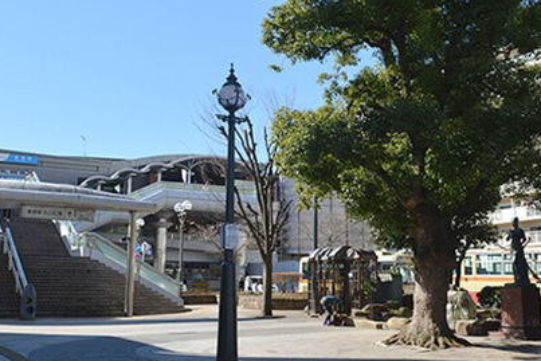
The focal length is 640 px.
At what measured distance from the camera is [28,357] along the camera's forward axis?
462 inches

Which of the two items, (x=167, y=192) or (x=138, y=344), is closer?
(x=138, y=344)

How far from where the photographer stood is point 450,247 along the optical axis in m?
14.4

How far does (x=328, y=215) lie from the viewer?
62156 millimetres

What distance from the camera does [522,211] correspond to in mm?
52693

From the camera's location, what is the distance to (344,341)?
51.8ft

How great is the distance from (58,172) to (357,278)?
2312 inches

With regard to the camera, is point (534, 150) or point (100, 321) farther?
point (100, 321)

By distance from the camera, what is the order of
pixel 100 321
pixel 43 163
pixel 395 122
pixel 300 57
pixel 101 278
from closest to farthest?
pixel 395 122, pixel 300 57, pixel 100 321, pixel 101 278, pixel 43 163

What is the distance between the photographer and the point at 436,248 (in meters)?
14.2

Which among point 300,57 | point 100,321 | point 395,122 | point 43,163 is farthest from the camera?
point 43,163

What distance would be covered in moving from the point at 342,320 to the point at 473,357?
8.74 meters

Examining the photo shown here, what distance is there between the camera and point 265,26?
1489 centimetres

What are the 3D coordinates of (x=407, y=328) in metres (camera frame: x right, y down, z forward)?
(3.14, 3.38, 14.80)

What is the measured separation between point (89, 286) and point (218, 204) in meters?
28.7

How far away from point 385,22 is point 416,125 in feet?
9.09

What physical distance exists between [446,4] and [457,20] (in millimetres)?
413

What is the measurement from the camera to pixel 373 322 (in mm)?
19855

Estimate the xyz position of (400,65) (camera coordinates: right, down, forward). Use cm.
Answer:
(295, -261, 1440)

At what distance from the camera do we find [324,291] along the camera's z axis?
84.7 ft

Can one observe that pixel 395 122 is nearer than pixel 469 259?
Yes

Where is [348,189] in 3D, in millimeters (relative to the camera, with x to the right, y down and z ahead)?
(1771, 209, 14574)

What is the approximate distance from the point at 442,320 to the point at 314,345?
292 cm
